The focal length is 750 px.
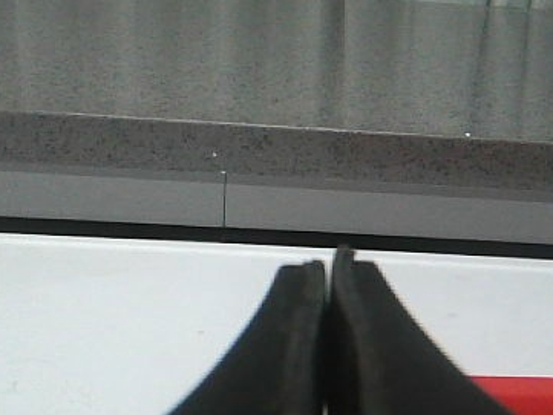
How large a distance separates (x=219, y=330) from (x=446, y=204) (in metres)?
0.20

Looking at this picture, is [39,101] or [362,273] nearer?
[362,273]

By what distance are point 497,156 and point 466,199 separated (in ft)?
0.15

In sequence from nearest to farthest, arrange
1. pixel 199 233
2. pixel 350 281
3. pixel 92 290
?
pixel 350 281
pixel 92 290
pixel 199 233

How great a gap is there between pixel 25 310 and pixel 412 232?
28.3 centimetres

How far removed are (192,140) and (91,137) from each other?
0.238 ft

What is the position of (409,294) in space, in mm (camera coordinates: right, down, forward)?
(93, 61, 527)

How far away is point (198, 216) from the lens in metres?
0.59

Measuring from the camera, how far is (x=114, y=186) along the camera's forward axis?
22.63 inches

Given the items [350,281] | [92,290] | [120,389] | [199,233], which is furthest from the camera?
[199,233]

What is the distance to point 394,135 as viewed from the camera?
539mm

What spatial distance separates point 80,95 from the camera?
1.926 ft

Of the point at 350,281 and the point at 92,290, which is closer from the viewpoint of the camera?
the point at 350,281

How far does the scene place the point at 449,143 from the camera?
1.771ft

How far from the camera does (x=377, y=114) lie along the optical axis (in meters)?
0.58

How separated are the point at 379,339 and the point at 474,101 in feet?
1.83

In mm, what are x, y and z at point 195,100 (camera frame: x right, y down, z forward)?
(-64, -84, 589)

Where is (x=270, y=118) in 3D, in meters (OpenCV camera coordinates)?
(-0.005, -0.066, 0.556)

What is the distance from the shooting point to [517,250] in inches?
23.28

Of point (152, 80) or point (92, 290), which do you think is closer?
point (92, 290)

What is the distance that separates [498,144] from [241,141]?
0.618ft

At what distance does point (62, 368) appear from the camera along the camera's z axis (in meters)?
0.45

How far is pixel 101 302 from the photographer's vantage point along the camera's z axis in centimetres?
50.7
